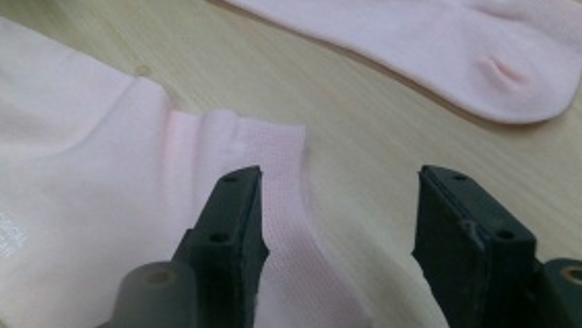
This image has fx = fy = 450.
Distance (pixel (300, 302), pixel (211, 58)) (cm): 9
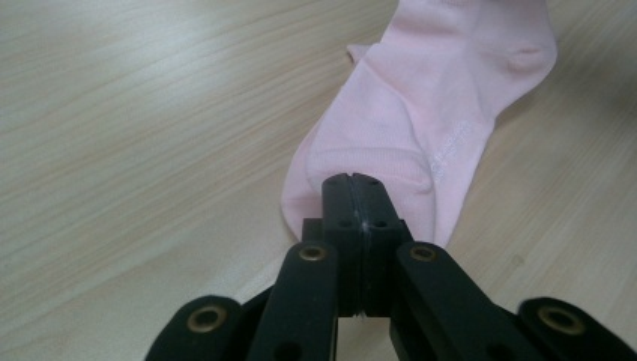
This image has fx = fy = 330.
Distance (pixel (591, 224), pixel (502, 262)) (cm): 6
